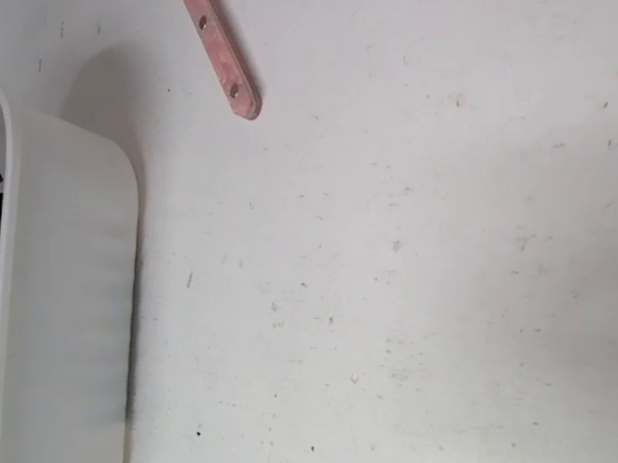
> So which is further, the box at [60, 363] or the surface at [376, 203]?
the box at [60, 363]
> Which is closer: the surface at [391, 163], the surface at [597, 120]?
the surface at [597, 120]
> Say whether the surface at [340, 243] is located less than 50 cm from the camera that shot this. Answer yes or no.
yes
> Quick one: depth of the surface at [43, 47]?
51.8 cm
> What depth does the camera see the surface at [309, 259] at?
24.9 cm
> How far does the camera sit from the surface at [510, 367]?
16.8 cm
